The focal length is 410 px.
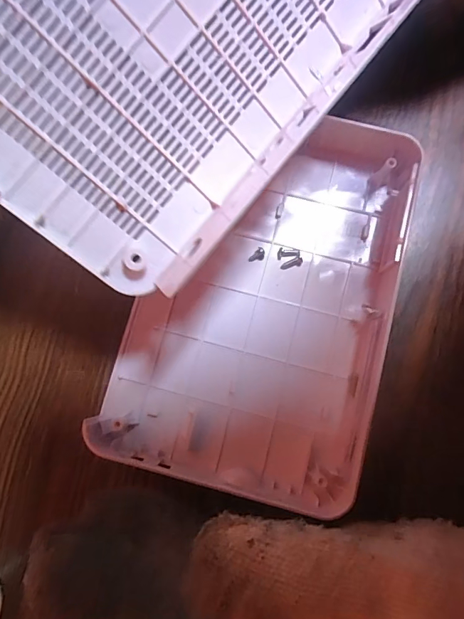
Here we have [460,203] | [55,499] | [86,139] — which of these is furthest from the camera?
[460,203]

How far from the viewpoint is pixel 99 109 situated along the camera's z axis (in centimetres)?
13.9

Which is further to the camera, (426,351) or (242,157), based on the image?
(426,351)

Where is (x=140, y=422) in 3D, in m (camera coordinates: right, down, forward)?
(-0.044, 0.054, 0.198)

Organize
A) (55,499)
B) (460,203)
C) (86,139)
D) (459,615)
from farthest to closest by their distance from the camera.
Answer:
(460,203)
(55,499)
(86,139)
(459,615)

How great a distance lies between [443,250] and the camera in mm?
217

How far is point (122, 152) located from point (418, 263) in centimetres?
15.6

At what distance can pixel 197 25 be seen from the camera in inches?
5.58

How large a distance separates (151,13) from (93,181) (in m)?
0.058

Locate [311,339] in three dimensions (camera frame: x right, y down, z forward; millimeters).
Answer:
(40, 15, 207)

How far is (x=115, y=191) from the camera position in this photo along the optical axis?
14.7 centimetres

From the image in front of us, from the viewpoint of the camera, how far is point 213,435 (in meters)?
0.197

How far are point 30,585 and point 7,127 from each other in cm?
13.5

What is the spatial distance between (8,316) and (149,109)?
0.130 m

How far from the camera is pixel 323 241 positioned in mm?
214

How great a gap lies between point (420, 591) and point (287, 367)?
0.111 meters

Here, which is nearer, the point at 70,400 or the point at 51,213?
the point at 51,213

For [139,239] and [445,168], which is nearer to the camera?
[139,239]

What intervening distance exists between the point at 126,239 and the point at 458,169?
0.182 metres

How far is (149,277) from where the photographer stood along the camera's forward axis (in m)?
0.158

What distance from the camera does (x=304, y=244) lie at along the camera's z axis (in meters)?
0.214

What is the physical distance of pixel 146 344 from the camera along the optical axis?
0.677ft

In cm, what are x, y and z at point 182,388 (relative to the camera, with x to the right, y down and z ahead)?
(-2.4, 3.8, 20.2)
